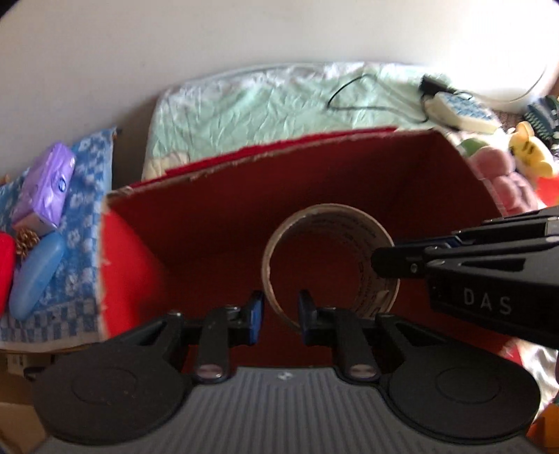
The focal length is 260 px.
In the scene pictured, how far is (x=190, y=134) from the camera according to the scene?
365mm

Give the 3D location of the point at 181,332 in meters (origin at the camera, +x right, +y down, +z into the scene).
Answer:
(-0.038, 0.036, 0.082)

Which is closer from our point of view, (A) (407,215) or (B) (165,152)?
(A) (407,215)

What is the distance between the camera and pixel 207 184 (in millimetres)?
171

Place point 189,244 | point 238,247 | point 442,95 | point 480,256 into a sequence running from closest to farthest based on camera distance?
1. point 480,256
2. point 189,244
3. point 238,247
4. point 442,95

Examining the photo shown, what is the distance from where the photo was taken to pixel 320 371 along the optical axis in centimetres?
6.0

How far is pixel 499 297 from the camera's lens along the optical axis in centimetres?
6.0

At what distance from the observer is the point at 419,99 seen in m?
0.452

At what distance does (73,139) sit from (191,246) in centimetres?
52.5

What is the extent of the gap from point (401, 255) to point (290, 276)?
137 mm

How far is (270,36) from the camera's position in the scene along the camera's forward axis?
0.415 m

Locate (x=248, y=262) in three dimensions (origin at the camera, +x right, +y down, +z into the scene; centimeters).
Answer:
(-4.0, 3.1, 26.2)

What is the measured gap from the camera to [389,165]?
0.217m

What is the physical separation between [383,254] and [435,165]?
0.426 feet

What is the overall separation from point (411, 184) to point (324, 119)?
20.2 centimetres

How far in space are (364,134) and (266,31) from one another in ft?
1.336

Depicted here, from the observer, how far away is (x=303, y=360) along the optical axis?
0.216 metres

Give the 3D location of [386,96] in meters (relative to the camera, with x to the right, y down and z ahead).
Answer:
(0.196, -0.270, 0.441)

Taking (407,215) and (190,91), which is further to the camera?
(190,91)

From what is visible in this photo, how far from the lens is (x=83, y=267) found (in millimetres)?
266

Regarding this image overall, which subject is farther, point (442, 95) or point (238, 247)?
point (442, 95)

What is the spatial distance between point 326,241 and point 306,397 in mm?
230

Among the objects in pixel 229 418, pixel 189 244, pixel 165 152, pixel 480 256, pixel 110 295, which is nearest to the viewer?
pixel 229 418
